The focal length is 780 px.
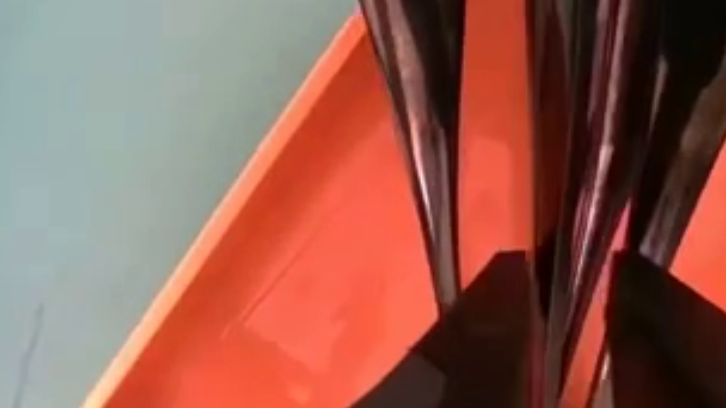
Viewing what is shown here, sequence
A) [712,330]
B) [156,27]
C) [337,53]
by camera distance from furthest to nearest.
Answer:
[156,27] → [337,53] → [712,330]

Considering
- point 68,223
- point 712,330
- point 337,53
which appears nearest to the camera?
point 712,330

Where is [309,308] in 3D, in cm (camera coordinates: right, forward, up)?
(-1.1, 18.0, -2.3)

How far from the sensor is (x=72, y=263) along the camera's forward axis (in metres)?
0.190

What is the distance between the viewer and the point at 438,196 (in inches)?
3.77

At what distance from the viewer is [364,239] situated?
17.2 cm

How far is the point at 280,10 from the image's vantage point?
0.161 meters

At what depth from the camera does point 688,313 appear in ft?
0.256

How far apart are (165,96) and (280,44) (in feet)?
0.089

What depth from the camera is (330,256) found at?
0.174 metres

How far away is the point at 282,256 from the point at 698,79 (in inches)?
4.30

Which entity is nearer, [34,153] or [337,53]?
[337,53]

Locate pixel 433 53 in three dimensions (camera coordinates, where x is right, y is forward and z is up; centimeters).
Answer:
(0.8, 9.1, 1.8)

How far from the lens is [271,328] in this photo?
0.599ft

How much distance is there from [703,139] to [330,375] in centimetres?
11.9

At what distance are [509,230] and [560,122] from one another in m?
0.078

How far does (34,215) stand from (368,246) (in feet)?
0.243

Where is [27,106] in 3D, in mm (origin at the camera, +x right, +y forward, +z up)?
(-69, 176, 21)

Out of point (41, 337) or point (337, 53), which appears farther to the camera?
point (41, 337)

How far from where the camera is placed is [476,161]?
0.530 ft

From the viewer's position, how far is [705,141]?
8.7cm

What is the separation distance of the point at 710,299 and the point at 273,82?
107 mm
